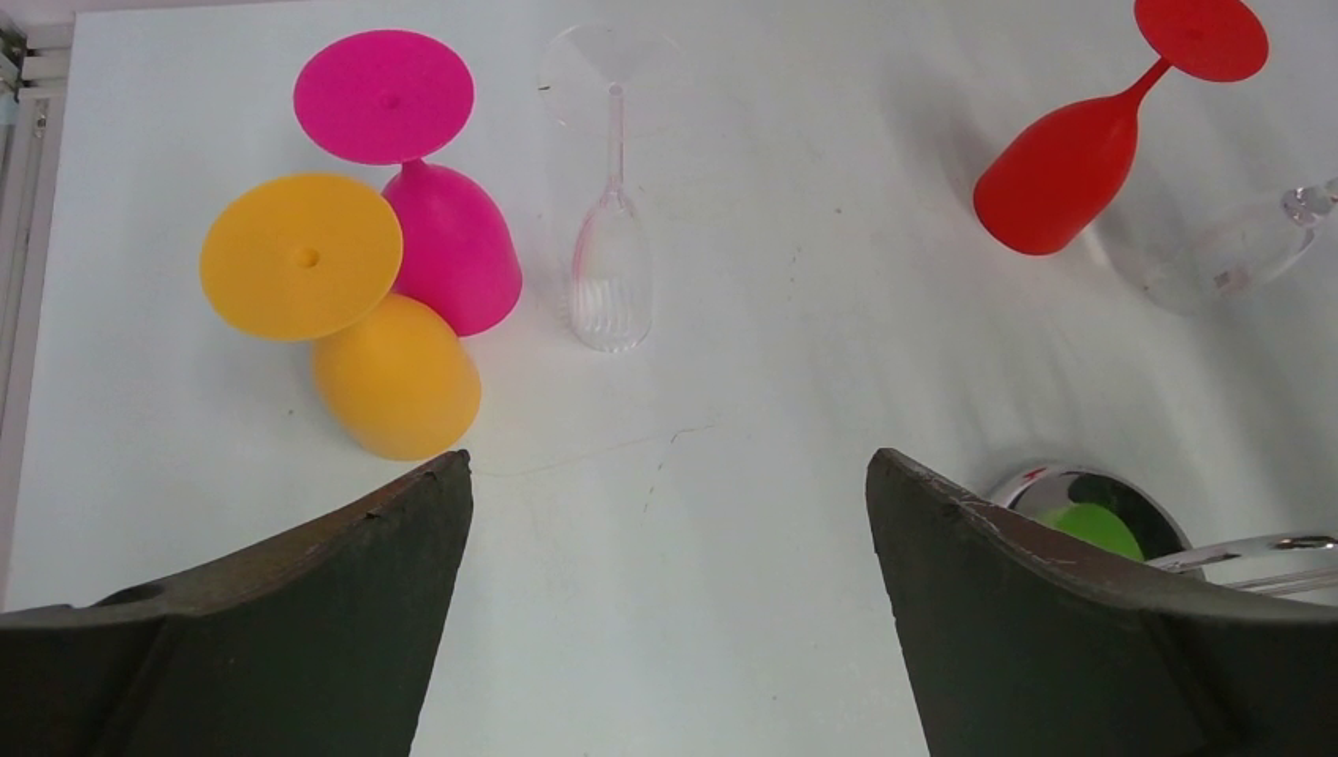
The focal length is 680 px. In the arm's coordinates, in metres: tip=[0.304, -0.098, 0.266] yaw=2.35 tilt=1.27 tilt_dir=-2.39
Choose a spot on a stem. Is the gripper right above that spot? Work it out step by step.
Stem: pixel (616, 87)
Going straight down, the gripper lands at: (631, 587)
Gap right in the image ≈ -0.016 m
Gap up in the image ≈ 0.167 m
Image right, in the arm's axes = (cos(yaw), sin(yaw)) = (cos(2.35), sin(2.35)) = (-0.703, 0.711)
Image up, in the arm's axes = (-sin(yaw), cos(yaw)) = (-0.711, -0.703)
Move = gap right × image right + gap up × image up = -0.016 × (-0.703, 0.711) + 0.167 × (-0.711, -0.703) = (-0.107, -0.129) m
New position = tip + move = (0.304, -0.098) + (-0.107, -0.129) = (0.197, -0.227) m
Length of the move = √((-0.107)² + (-0.129)²) = 0.168 m
Lined up (within 0.02 m)? 0.168 ≥ 0.02, so no
